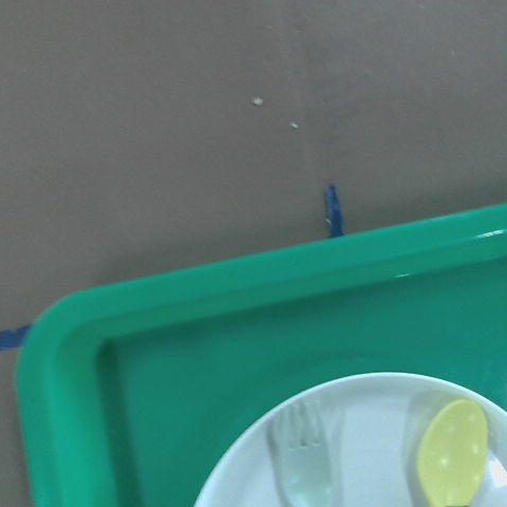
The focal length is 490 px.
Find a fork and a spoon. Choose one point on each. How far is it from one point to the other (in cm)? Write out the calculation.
Fork: at (298, 432), depth ≈ 23.9 cm
Spoon: at (453, 448), depth ≈ 23.5 cm
Gap in the image plane ≈ 7.5 cm
Depth gap = 23.9 - 23.5 = 0.4 cm
Total distance = sqrt(gap in the image plane^2 + depth gap^2) = sqrt(7.5^2 + 0.4^2) = 7.5 cm
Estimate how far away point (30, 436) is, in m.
0.213
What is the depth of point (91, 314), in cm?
21.5
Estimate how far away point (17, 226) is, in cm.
24.7
